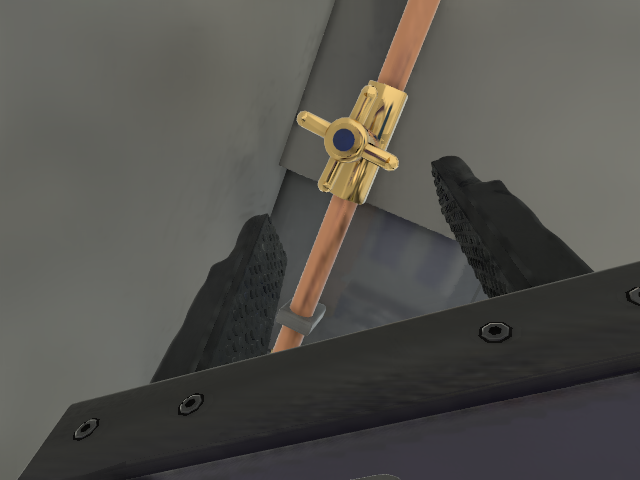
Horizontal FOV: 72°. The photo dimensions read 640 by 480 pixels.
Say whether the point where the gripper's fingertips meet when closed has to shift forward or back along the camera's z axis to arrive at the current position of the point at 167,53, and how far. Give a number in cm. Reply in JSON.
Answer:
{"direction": "forward", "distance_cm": 3.1}

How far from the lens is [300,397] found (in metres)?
0.067

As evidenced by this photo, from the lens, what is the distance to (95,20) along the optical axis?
170mm

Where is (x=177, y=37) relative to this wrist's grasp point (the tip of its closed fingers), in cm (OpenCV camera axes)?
(-8.4, -8.8, 3.3)

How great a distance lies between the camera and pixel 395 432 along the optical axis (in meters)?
0.055

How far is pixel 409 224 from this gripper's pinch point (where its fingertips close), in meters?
0.254

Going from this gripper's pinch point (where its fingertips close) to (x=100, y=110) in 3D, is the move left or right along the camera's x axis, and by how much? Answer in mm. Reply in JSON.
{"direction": "left", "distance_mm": 109}

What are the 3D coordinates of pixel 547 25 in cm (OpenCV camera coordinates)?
(17.6, -16.6, 34.3)

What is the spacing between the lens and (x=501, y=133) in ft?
1.197

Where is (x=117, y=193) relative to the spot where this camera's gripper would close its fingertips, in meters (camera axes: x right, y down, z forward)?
(-0.117, -0.012, 0.040)

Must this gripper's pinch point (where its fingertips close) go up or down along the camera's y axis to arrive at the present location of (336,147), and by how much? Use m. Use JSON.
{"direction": "up", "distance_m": 0.046}

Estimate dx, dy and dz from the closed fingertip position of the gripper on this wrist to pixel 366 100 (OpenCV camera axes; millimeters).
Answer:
(13, -73, 83)

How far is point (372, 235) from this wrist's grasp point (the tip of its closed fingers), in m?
0.259

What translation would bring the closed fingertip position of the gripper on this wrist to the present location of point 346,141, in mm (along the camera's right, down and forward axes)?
(1, -49, 84)

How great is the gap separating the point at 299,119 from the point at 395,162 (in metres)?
0.066

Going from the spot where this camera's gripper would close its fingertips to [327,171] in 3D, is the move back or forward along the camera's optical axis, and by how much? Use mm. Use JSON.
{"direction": "forward", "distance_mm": 97}

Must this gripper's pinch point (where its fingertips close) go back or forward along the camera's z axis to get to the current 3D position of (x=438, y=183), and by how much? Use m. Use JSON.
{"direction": "back", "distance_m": 0.020}

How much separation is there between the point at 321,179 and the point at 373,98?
0.192ft

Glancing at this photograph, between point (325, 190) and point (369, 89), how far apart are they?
0.219 feet

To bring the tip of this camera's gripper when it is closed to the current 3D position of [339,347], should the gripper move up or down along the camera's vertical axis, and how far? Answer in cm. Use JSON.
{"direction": "down", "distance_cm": 2.9}
